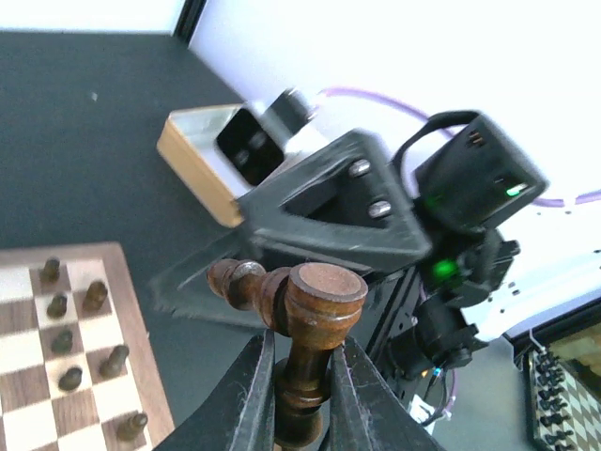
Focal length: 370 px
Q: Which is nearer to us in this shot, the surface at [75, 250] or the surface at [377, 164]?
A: surface at [377, 164]
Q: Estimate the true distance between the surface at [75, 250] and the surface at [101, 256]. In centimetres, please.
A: 2.5
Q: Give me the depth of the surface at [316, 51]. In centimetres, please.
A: 74.4
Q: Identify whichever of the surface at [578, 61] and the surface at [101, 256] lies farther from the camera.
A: surface at [578, 61]
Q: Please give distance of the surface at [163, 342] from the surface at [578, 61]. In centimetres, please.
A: 71.1
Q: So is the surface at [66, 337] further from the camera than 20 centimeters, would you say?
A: yes
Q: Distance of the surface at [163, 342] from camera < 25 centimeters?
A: no
